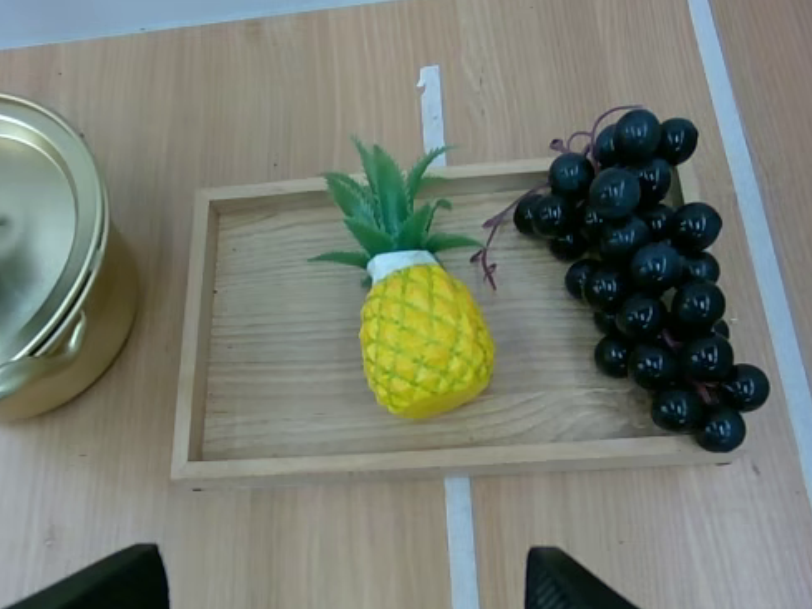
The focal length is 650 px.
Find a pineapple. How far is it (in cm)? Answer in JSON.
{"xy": [425, 337], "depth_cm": 26.3}
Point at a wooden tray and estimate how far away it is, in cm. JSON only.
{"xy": [278, 407], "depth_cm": 32.2}
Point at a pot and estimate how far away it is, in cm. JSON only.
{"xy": [5, 341], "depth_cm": 27.5}
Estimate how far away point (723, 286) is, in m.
0.327
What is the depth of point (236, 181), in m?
0.378
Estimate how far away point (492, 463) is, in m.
0.287
